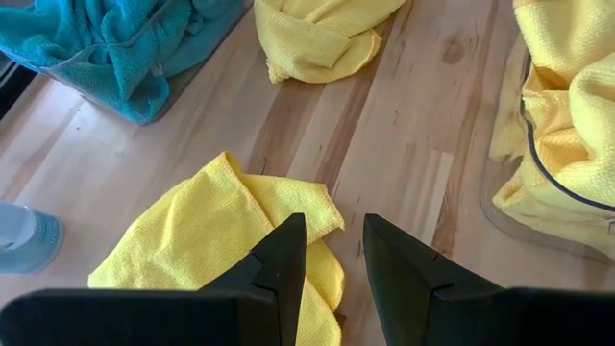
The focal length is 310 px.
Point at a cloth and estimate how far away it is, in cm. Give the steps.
Position in the image: (319, 38)
Opposite edges: (259, 41), (380, 41)
Span in pixels = 380 - 259 = 121 px
Actual span ≈ 11.9 cm
Distance = focal length * actual span / span in pixels = 310 * 11.9 / 121 = 30.5 cm
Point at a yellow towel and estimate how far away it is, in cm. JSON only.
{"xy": [197, 231], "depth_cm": 23.8}
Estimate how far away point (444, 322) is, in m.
0.055
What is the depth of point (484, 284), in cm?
6.1
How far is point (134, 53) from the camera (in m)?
0.274
